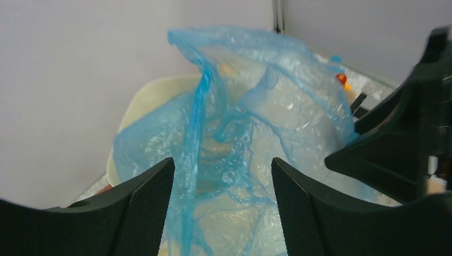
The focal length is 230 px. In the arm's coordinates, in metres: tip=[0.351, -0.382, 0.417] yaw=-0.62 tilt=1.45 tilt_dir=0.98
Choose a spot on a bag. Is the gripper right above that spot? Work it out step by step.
Bag: at (250, 133)
Where the gripper would land: (250, 210)
Gap right in the picture ~ 0.008 m
Gap up in the picture ~ 0.083 m
Picture right, in the arm's axes = (cos(yaw), sin(yaw)) = (cos(-0.62), sin(-0.62)) = (0.814, -0.581)
Picture up, in the arm's axes = (-sin(yaw), cos(yaw)) = (0.581, 0.814)
Move = gap right * picture right + gap up * picture up = 0.008 * (0.814, -0.581) + 0.083 * (0.581, 0.814) = (0.055, 0.063) m
Goal = tip + move = (0.351, -0.382) + (0.055, 0.063) = (0.406, -0.319) m
Length of the move = sqrt(0.055**2 + 0.063**2) = 0.084 m
Lined up (within 0.02 m)? 0.084 >= 0.02, so no
